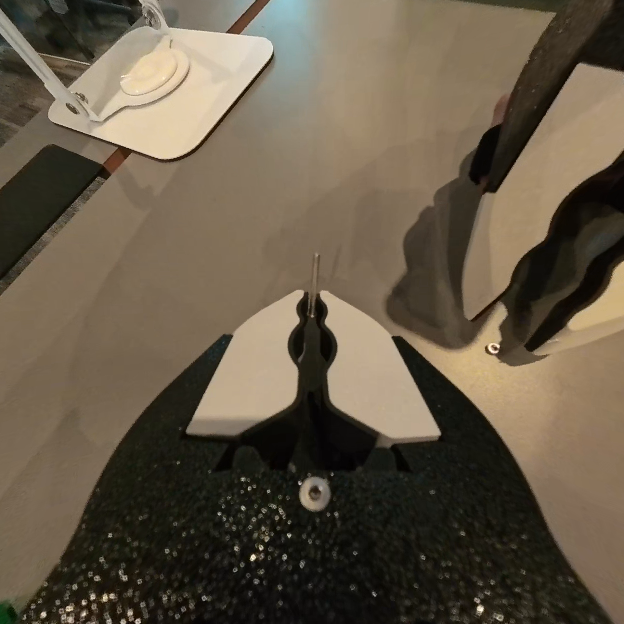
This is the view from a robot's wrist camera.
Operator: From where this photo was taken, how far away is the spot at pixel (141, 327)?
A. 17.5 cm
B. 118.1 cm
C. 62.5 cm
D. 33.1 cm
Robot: A
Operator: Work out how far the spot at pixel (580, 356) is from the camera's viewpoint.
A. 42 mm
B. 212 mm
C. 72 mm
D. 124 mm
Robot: D
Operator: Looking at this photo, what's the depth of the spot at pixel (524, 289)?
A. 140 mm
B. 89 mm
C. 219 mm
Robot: A
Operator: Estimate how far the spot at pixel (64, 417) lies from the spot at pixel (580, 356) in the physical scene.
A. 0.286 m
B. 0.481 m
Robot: A
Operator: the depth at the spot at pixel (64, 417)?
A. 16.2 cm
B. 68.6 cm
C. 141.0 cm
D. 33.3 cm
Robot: A
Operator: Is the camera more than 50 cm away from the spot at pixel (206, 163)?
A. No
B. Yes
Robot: A
